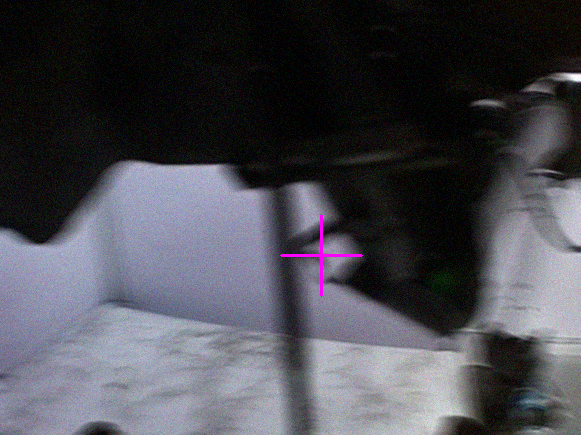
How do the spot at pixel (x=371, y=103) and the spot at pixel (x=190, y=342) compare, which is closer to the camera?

spot at pixel (x=371, y=103)

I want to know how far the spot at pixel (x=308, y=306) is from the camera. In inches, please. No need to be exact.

30

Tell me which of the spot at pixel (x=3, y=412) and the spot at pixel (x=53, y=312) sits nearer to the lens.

spot at pixel (x=3, y=412)

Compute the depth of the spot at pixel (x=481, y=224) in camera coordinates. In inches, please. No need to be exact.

9

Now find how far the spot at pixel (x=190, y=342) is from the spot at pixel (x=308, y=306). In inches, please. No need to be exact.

9

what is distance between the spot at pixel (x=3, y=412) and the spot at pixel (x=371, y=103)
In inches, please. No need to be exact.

25

